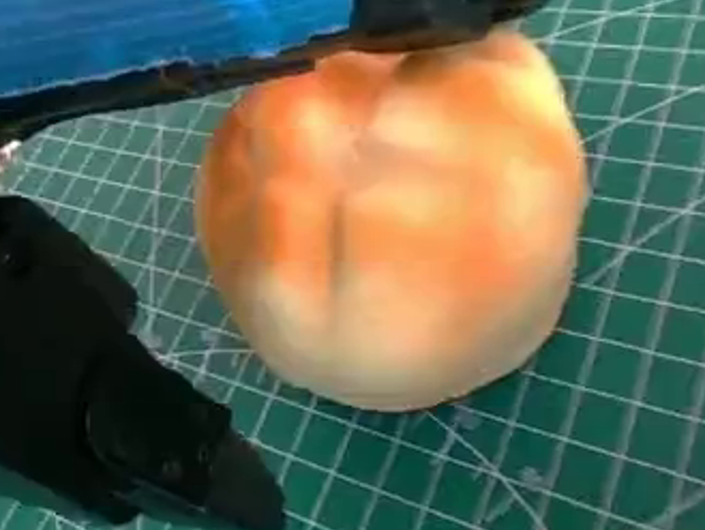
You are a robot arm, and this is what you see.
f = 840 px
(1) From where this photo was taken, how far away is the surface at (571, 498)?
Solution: 14.3 centimeters
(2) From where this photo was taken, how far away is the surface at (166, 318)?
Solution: 19.2 centimeters
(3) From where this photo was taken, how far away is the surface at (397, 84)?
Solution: 13.2 centimeters
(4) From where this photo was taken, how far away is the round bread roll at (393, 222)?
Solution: 12.7 centimeters
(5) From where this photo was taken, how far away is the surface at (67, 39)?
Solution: 6.3 centimeters
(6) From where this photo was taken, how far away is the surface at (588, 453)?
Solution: 14.5 centimeters
